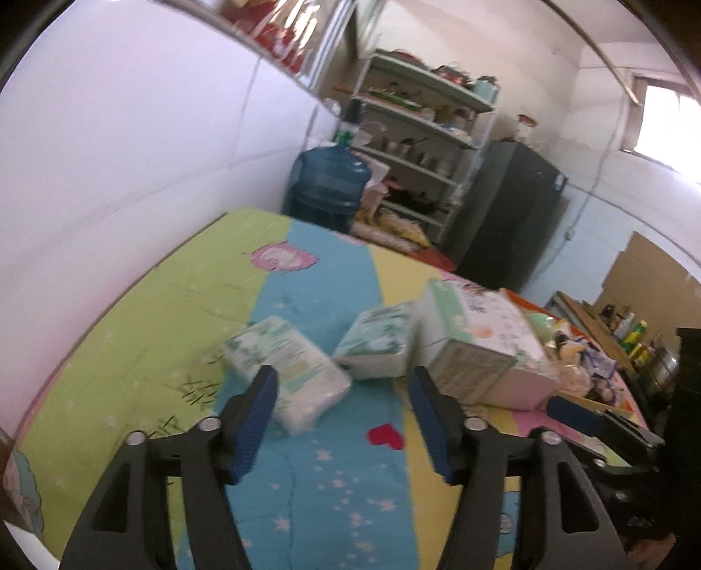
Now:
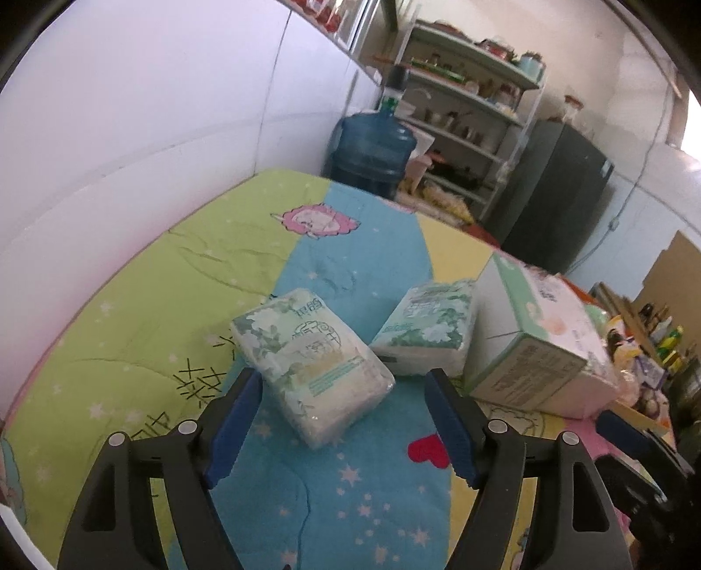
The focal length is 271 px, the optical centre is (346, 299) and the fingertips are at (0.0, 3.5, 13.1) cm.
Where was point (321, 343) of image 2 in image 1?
[292, 356]
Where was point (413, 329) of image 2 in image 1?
[363, 342]
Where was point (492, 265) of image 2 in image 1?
[428, 288]
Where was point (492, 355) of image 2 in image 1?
[429, 358]
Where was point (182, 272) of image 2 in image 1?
[173, 304]
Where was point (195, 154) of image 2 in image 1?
[175, 198]
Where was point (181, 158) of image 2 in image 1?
[163, 203]
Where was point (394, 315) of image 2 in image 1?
[349, 333]
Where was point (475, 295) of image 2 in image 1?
[415, 313]
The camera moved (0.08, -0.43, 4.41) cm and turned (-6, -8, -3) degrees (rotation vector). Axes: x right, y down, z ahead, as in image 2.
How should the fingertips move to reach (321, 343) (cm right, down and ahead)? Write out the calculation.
In image 1: (292, 356)
Lens distortion: small
Without the rotation = (292, 356) rotated by (6, 8, 3) degrees = (329, 324)
Parallax in y = 324 - 343 = -19 px
Pixels from centre = 324 - 299 = 25 px
Depth = (focal length × move down - pixels from centre × move ahead) / parallax = (271 × (-0.43) - 25 × 4.41) / (-19) = (-116.53 - 110.25) / (-19) = -226.78 / (-19) = 11.9 cm
Right of the camera = (x - centre x) × depth / focal length = (321 - 346) × 11.9 / 271 = -1.1 cm
Down from the camera = (y - centre y) × depth / focal length = (343 - 299) × 11.9 / 271 = 1.9 cm
Offset = (right, down, depth) - fingertips = (-1.1, 1.9, 11.9) - (0.0, 3.5, 13.1) = (-1.1, -1.6, -1.2) cm
Would the fingertips close on that exact spot? maybe
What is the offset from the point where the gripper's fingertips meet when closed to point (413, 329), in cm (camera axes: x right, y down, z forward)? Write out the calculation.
In image 1: (363, 342)
Lens distortion: too large to triangulate
Depth by eye ≈ 14.4 cm
Right of the camera = (x - centre x) × depth / focal length = (413 - 346) × 14.4 / 271 = 3.6 cm
Down from the camera = (y - centre y) × depth / focal length = (329 - 299) × 14.4 / 271 = 1.6 cm
Offset = (right, down, depth) - fingertips = (3.6, 1.6, 14.4) - (0.0, 3.5, 13.1) = (3.6, -1.9, 1.3) cm
Would the fingertips close on that exact spot? no
